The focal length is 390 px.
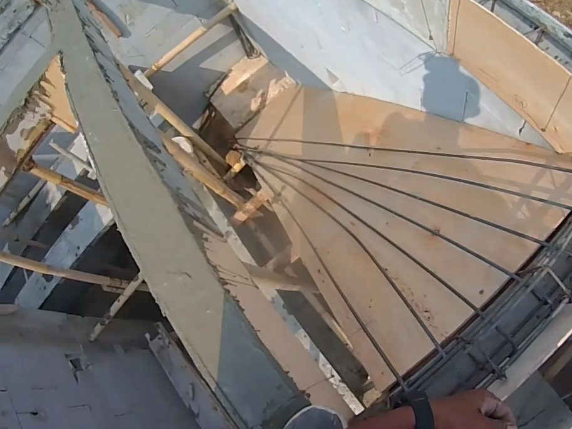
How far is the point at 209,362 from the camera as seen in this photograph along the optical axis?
26.06 inches

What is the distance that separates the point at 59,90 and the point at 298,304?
5.242ft

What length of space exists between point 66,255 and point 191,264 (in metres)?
2.373

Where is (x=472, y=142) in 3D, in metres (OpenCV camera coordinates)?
(0.567, -0.221, 1.065)

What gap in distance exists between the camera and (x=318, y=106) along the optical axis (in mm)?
2315

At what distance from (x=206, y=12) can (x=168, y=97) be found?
930mm

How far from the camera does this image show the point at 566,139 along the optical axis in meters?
0.719

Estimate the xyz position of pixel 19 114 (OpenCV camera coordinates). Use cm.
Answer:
(-104.7, -38.6, 120.4)

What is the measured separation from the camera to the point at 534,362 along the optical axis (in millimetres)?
493

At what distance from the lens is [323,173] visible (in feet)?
5.210

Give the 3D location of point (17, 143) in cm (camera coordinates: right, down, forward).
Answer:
(-110.6, -28.8, 128.2)

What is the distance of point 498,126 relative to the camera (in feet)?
3.276

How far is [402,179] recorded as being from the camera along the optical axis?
117.3 centimetres

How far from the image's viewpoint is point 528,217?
741 millimetres

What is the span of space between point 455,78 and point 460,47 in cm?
16.7

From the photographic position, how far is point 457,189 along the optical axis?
37.72 inches

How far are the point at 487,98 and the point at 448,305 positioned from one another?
587 mm
